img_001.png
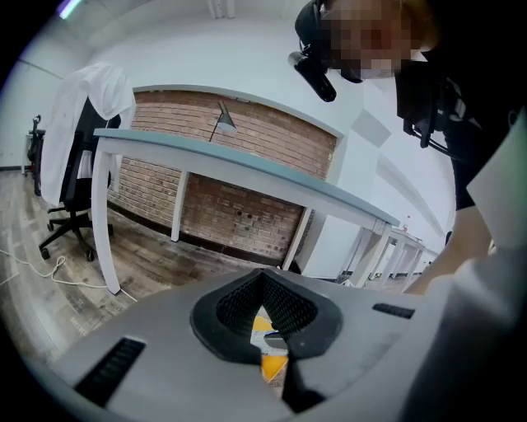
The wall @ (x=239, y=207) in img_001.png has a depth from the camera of 1051mm.
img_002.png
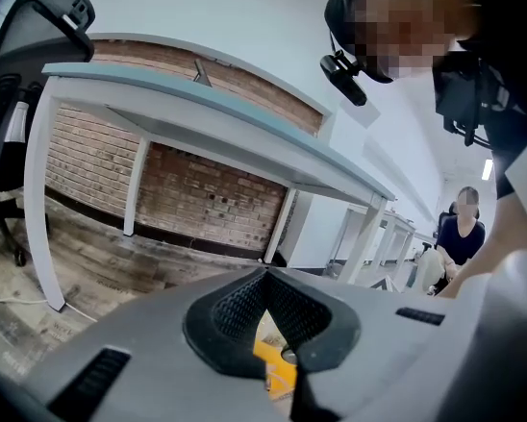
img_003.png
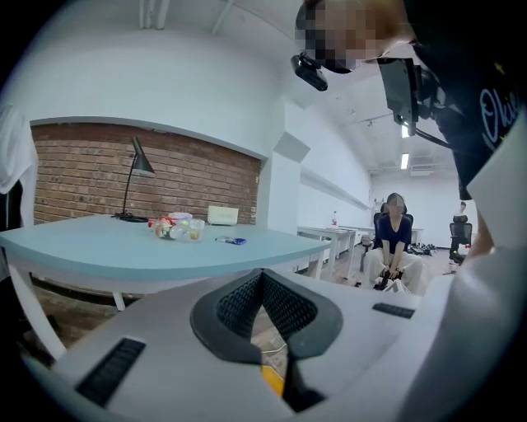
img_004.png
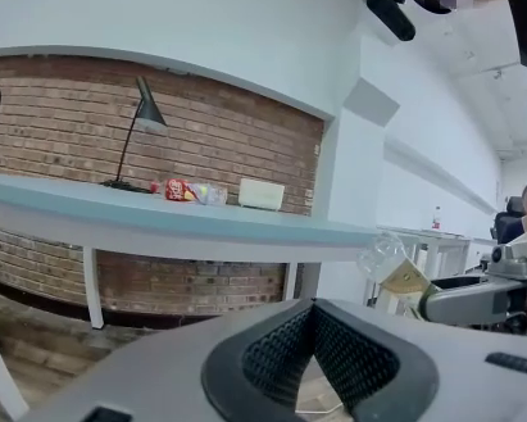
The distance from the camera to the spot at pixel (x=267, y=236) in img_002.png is 1209mm.
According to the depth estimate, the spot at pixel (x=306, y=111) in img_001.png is 838mm from the camera.
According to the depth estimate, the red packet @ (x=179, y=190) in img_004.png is 541mm from the camera.
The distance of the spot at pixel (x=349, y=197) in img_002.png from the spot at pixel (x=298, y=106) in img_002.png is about 947mm.
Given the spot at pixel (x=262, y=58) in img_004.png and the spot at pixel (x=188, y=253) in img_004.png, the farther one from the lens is the spot at pixel (x=262, y=58) in img_004.png.
